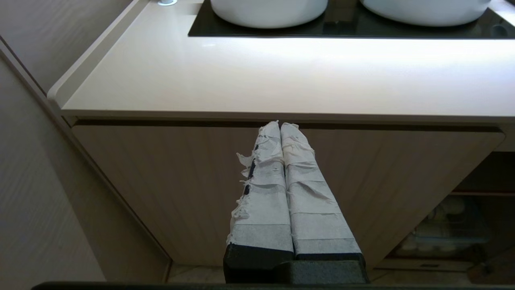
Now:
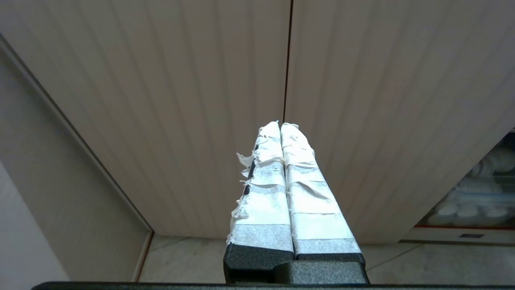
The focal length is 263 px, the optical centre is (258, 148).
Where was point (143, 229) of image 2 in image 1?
[163, 258]
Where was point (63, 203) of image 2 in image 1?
[116, 252]
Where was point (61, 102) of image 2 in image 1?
[123, 190]
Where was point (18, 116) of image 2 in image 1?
[94, 200]
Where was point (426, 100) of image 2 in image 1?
[373, 194]
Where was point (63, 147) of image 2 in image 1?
[117, 212]
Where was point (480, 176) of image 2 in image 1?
[435, 219]
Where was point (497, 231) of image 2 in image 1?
[450, 262]
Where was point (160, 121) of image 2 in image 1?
[191, 201]
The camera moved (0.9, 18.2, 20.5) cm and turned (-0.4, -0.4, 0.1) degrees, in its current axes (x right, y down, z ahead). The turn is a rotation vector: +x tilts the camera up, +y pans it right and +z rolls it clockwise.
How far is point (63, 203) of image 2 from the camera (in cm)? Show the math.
Match in image 1: (116, 252)
Lens distortion: small
With the camera's turn undone = (116, 252) rotated by (0.4, 0.4, -0.1) degrees = (119, 250)
Parallax in x = 119 − 63 = 56 px
Pixels from centre = 119 − 258 = -139 px
Depth = (focal length × move right − pixels from centre × move ahead) ÷ parallax = (263 × 0.9 − (-139) × 20.5) ÷ 56 = (236.7 − (-2849.5)) ÷ 56 = 3086.2 ÷ 56 = 55.1 cm
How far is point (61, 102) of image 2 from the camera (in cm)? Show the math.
Match in image 1: (123, 190)
Lens distortion: small
With the camera's turn undone = (123, 190) rotated by (0.4, 0.4, -0.1) degrees = (126, 188)
Parallax in y = 188 − 102 = 86 px
Pixels from centre = 188 − 148 = 40 px
Depth = (focal length × move down − pixels from centre × move ahead) ÷ parallax = (263 × 18.2 − 40 × 20.5) ÷ 86 = (4786.6 − 820) ÷ 86 = 3966.6 ÷ 86 = 46.1 cm
